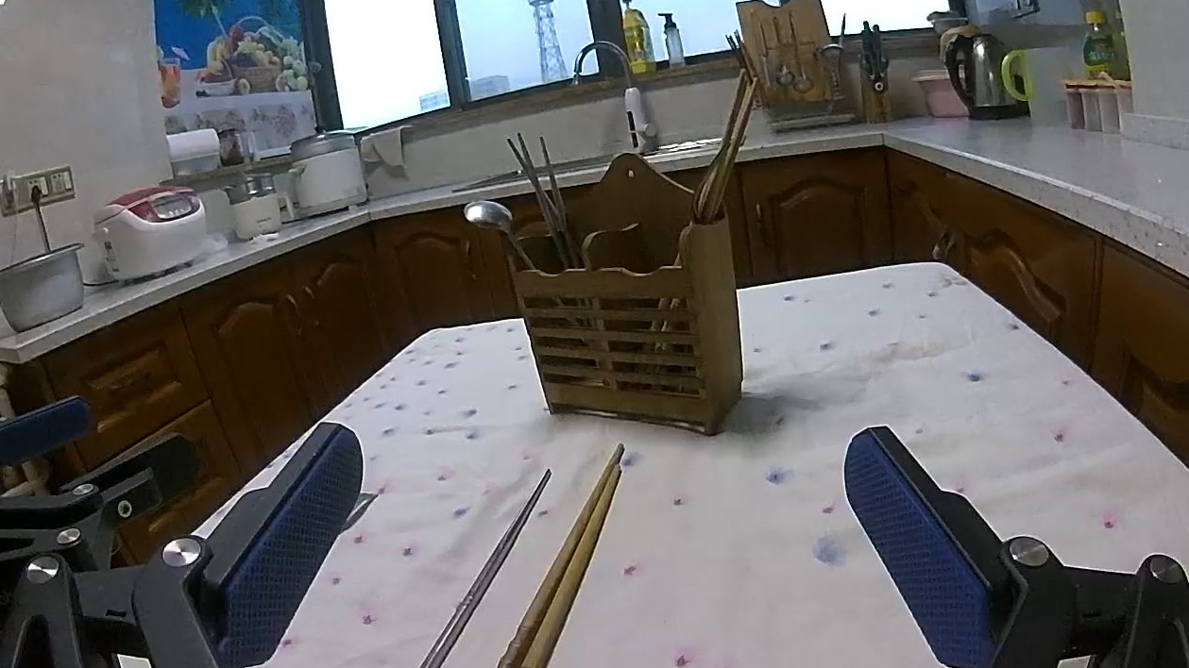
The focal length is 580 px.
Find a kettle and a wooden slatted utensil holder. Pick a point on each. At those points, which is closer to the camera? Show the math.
Kettle: pixel (973, 61), depth ≈ 120.1 cm
Wooden slatted utensil holder: pixel (636, 334), depth ≈ 38.2 cm
Depths: 38.2 < 120.1
Closer: wooden slatted utensil holder
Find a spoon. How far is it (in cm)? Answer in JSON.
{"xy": [490, 214], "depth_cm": 42.6}
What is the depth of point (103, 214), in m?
1.037
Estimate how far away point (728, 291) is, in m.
0.386
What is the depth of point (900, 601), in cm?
19.2
